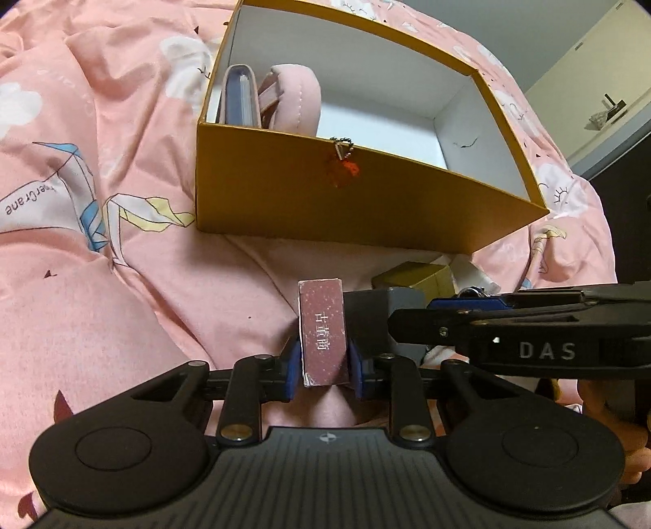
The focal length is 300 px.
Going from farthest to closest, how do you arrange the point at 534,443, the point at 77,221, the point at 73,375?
1. the point at 77,221
2. the point at 73,375
3. the point at 534,443

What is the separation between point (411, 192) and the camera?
0.188 metres

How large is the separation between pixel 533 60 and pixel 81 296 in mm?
2703

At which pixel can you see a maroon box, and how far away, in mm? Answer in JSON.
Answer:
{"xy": [323, 333], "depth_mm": 136}

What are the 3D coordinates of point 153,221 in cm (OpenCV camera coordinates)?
(-12.9, -4.4, 19.8)

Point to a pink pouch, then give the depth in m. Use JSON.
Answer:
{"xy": [293, 101], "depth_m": 0.142}

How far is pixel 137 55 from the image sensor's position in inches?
7.27

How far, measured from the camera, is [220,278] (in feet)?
0.669

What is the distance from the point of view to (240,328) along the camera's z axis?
0.639ft

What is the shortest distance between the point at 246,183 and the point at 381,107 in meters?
0.252

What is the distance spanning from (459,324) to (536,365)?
4.0cm

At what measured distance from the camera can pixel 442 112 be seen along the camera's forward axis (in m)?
0.336

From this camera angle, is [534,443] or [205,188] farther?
[205,188]

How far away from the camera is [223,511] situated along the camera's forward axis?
4.0 cm

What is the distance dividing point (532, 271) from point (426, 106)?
0.245m

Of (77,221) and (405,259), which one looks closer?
(77,221)

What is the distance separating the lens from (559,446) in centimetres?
4.7

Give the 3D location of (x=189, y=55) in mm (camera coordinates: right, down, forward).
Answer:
(-138, -225, 222)

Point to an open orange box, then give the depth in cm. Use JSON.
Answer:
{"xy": [366, 203], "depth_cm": 19.7}

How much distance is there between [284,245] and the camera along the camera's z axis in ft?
0.759
